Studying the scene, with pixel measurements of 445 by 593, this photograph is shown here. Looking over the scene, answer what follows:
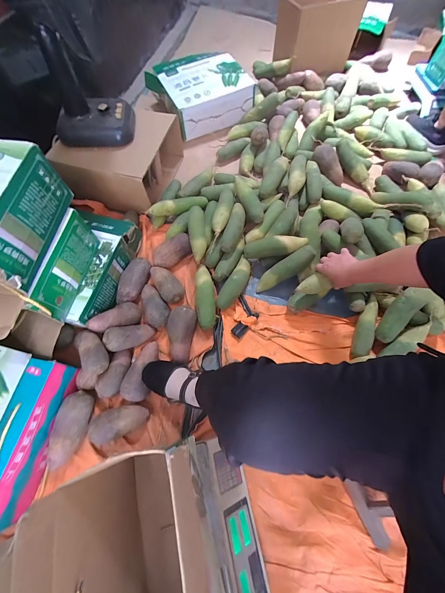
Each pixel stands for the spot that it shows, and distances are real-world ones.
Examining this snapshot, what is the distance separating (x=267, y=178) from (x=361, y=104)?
0.772 m

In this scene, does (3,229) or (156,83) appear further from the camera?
(156,83)

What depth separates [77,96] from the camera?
0.804m

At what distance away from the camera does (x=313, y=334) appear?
0.729 metres

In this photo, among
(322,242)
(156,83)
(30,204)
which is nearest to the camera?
(30,204)

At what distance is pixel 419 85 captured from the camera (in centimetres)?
124.1

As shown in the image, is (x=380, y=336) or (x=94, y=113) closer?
(x=380, y=336)

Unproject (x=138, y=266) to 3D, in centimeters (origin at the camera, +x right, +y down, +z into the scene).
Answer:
(-26.6, -9.4, 77.0)

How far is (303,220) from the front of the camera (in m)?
0.795

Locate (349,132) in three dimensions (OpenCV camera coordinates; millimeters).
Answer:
(565, -727, 1080)

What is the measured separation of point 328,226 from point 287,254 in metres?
0.216

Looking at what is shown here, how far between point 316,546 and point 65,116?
1388mm

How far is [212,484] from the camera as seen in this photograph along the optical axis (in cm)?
51.5

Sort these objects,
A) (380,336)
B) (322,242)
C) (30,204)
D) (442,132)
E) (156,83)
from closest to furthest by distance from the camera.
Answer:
1. (30,204)
2. (380,336)
3. (322,242)
4. (442,132)
5. (156,83)

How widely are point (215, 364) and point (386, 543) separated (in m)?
0.533

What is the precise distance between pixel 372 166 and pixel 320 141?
0.811 feet

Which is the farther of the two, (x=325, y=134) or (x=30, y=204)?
(x=325, y=134)

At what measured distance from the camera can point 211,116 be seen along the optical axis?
1074 mm

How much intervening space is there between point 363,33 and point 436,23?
0.801 meters

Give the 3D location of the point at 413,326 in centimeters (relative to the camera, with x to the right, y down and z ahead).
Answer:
(55.0, 8.6, 70.1)

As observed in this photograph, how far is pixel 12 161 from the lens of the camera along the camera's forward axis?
1.483ft

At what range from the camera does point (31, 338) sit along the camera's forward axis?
0.621 meters

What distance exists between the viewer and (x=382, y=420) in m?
0.290
